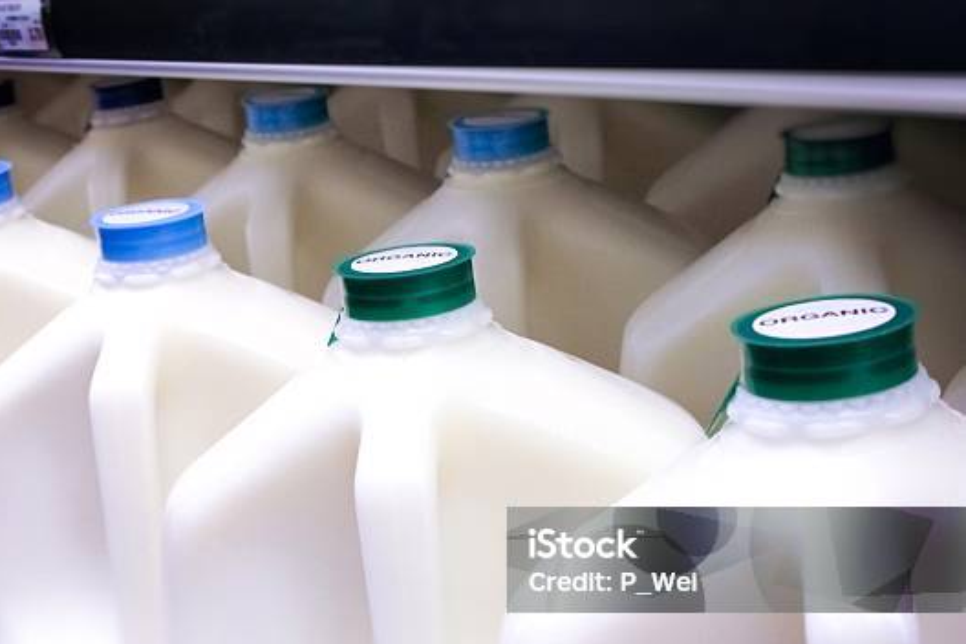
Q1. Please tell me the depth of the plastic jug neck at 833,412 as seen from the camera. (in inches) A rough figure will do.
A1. 21

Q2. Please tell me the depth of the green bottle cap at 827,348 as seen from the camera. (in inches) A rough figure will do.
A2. 21

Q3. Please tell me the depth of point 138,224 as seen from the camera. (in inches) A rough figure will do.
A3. 29

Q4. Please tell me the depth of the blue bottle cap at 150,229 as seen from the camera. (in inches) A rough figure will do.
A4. 29

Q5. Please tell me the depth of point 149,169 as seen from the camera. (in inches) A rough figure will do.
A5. 37

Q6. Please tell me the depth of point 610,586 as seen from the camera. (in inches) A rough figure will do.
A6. 22

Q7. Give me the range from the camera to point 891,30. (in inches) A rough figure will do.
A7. 21

